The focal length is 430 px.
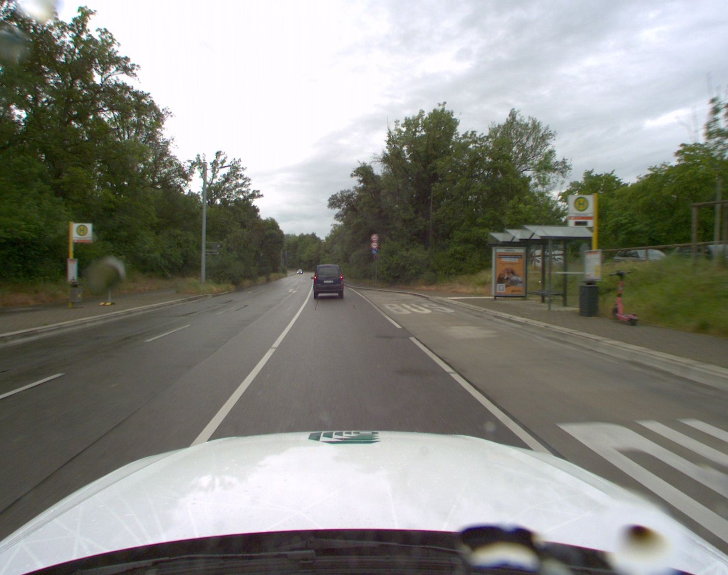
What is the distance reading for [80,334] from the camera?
1035 centimetres

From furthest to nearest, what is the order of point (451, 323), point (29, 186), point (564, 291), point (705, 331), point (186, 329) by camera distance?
point (29, 186), point (564, 291), point (451, 323), point (186, 329), point (705, 331)

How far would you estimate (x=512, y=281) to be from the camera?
60.3 feet

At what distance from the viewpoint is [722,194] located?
461 inches

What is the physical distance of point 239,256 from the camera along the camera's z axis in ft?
131

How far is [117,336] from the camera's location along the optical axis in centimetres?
994

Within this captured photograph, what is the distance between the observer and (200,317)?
45.0 ft

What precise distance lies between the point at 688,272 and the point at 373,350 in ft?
29.1

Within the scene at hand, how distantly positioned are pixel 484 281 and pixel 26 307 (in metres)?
21.2

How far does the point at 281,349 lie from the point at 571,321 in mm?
7131

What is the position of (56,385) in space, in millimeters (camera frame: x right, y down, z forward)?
(-4156, 1304, 5581)

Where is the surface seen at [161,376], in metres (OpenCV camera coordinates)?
(-2.99, 1.28, 6.16)

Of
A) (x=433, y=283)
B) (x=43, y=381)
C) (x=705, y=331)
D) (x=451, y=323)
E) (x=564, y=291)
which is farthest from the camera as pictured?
(x=433, y=283)

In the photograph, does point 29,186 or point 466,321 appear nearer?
point 466,321

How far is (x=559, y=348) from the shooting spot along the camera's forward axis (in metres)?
8.25

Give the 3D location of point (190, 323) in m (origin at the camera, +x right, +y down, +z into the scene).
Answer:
(-5.14, 1.03, 12.37)

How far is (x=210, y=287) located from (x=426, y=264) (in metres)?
15.8

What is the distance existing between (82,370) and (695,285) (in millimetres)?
13307

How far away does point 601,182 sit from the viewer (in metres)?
55.3

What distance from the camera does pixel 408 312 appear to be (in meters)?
15.0

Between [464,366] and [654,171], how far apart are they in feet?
161

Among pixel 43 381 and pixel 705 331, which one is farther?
pixel 705 331

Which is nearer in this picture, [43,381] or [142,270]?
[43,381]
